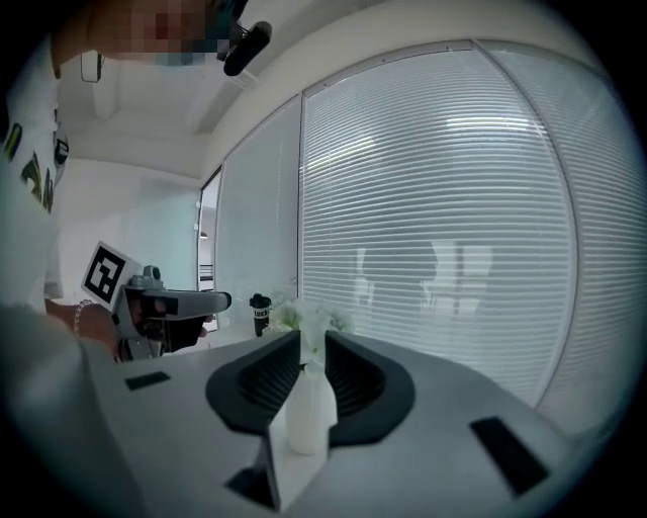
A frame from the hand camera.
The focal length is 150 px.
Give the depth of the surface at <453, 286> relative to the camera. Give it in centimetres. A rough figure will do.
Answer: 41 cm or so.
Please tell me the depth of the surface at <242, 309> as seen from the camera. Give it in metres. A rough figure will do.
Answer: About 1.11 m.
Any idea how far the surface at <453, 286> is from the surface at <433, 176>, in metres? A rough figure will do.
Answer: Just about 0.38 m.
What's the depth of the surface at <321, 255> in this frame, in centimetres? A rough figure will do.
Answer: 69 cm from the camera.
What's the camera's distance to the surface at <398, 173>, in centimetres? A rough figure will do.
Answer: About 50 cm.
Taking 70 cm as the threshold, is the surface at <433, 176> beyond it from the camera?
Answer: no
